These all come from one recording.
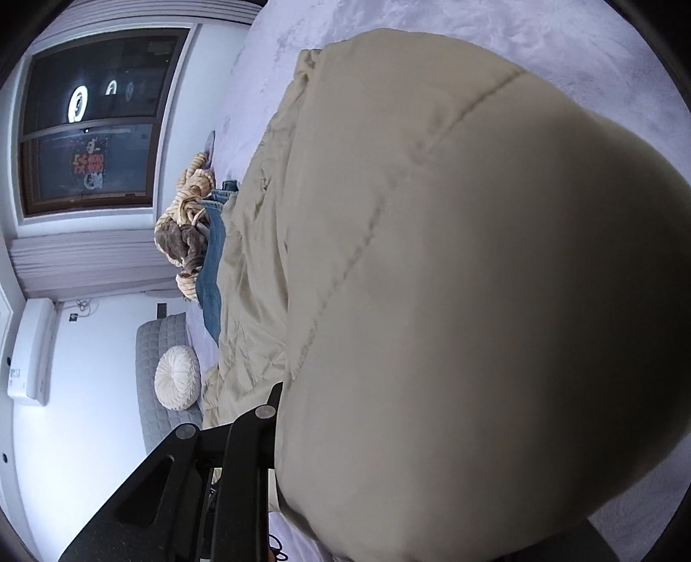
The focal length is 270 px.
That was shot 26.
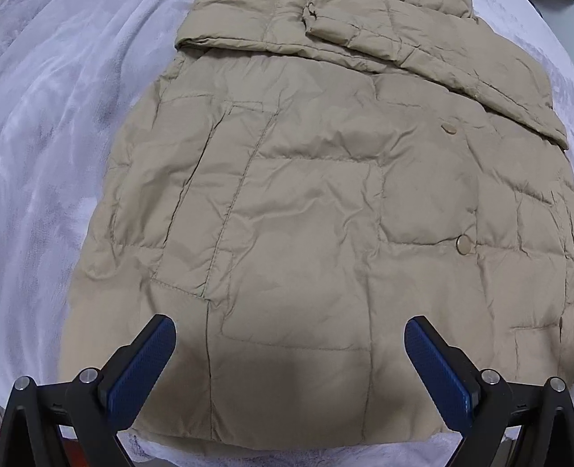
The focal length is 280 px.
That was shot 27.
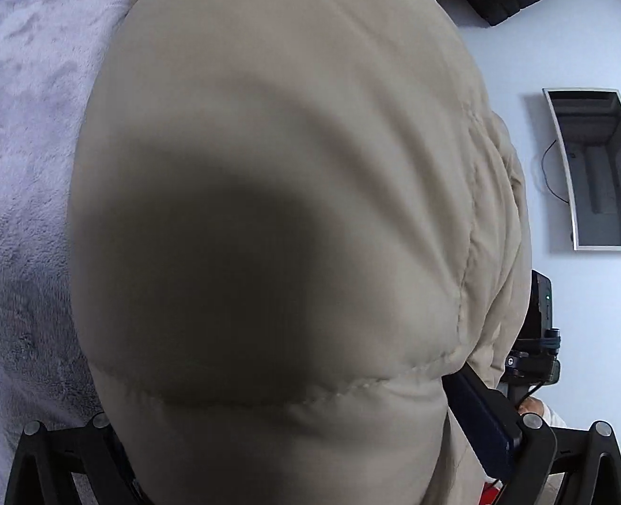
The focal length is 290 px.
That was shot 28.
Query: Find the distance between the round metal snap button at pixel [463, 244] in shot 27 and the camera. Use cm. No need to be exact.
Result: 18 centimetres.
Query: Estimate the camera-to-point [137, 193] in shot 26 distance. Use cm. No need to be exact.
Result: 149 centimetres.
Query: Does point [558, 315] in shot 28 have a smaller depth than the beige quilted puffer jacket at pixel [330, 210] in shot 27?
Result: No.
